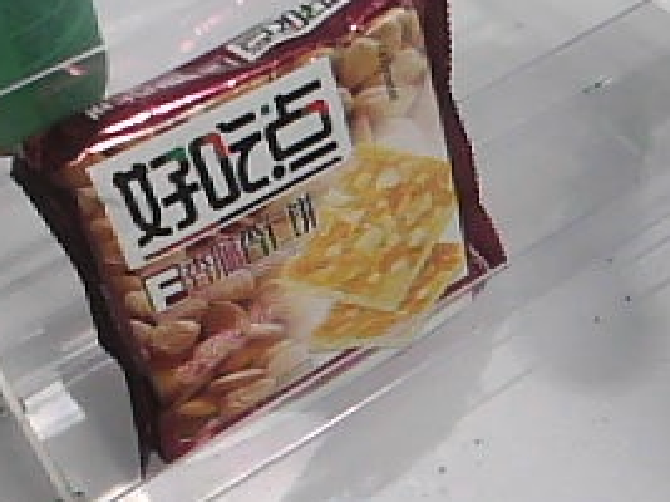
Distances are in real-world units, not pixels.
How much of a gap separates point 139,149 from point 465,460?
15.6 cm

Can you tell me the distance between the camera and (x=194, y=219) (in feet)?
1.185

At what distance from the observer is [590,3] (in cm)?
57.0

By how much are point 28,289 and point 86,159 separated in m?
0.149

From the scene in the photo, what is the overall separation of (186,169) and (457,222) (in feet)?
0.358

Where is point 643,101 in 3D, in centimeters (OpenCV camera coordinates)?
(13.1, -6.3, 52.5)

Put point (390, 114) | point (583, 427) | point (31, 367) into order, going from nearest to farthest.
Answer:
1. point (390, 114)
2. point (583, 427)
3. point (31, 367)

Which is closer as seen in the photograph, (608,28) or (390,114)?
(390,114)

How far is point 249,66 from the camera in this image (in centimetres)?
36.4

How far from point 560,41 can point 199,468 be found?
26.1 centimetres

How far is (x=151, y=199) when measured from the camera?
0.352 meters

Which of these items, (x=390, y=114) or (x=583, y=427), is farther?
(x=583, y=427)

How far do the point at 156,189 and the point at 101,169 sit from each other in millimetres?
17

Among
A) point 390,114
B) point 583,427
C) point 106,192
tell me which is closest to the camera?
point 106,192

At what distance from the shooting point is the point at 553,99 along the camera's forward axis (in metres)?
0.529

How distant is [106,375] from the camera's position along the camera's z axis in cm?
44.6

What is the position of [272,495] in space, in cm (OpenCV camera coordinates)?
(-2.1, 8.2, 41.1)

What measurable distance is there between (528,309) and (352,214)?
98mm

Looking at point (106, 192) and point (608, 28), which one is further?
point (608, 28)

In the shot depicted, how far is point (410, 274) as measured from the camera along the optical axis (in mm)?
419

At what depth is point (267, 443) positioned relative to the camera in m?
0.424

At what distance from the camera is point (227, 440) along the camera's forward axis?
0.425m

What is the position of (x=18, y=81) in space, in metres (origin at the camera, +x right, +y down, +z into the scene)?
(-0.090, -0.048, 0.358)
